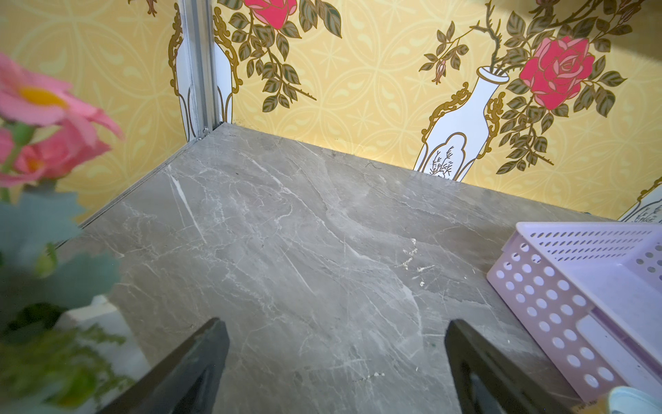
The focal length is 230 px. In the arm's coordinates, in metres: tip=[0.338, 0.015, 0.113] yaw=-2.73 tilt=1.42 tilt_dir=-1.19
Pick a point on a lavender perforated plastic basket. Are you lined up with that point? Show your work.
Lavender perforated plastic basket: at (605, 324)
Where the gripper would land if lowered straight down: below the image
Gap right in the image ~ 0.251 m
Gap up in the image ~ 0.054 m
Image right, in the arm's axes = (cos(yaw), sin(yaw)) = (cos(-2.73), sin(-2.73)) = (-0.916, -0.400)
Image up, in the arm's axes = (-sin(yaw), cos(yaw)) = (0.400, -0.916)
Move = gap right * image right + gap up * image up = 0.251 * (-0.916, -0.400) + 0.054 * (0.400, -0.916) = (-0.208, -0.150) m
Target = tip + move = (0.338, 0.015) + (-0.208, -0.150) = (0.130, -0.135) m
Length of the move = sqrt((-0.208)**2 + (-0.150)**2) = 0.256 m
Lined up (within 0.02 m)? 0.256 >= 0.02, so no
